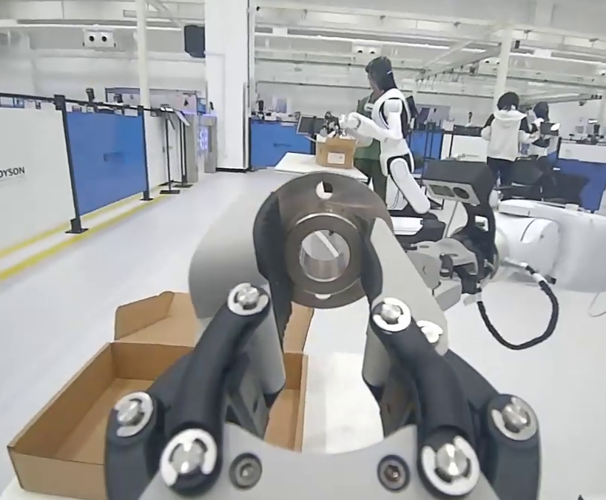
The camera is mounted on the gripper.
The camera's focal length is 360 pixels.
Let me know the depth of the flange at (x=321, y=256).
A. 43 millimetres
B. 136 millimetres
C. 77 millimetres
B. 136 millimetres
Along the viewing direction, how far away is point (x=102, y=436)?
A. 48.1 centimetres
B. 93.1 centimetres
A. 48.1 centimetres
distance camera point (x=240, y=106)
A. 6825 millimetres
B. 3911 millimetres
B. 3911 millimetres
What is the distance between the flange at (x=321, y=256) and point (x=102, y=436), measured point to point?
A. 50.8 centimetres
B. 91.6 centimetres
A. 50.8 centimetres
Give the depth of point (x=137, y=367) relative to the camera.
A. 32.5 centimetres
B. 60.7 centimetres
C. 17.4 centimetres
B. 60.7 centimetres
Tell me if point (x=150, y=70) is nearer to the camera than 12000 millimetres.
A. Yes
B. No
A. Yes
